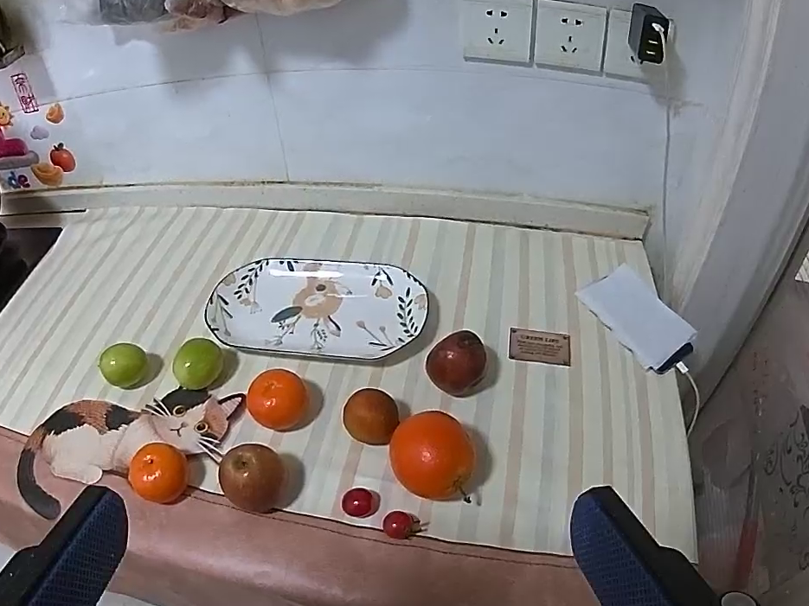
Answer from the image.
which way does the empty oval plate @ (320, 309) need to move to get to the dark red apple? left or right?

right

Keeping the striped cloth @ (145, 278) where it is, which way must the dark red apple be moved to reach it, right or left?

left

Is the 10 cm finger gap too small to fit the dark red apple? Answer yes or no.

no

